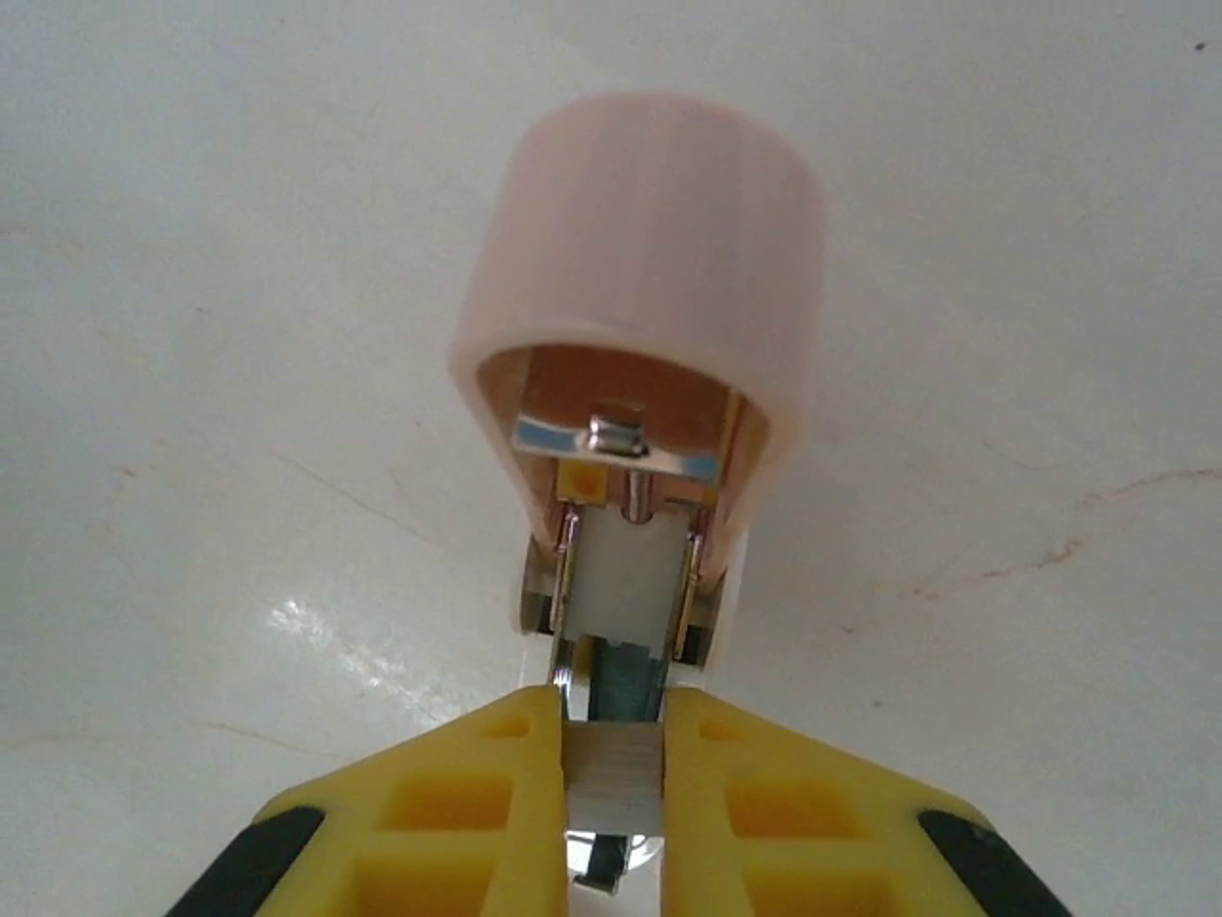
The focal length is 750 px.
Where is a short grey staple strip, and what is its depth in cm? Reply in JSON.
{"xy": [615, 767], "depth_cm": 8.3}
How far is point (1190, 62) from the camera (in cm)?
9.5
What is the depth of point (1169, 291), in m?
0.099
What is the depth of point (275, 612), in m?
0.122
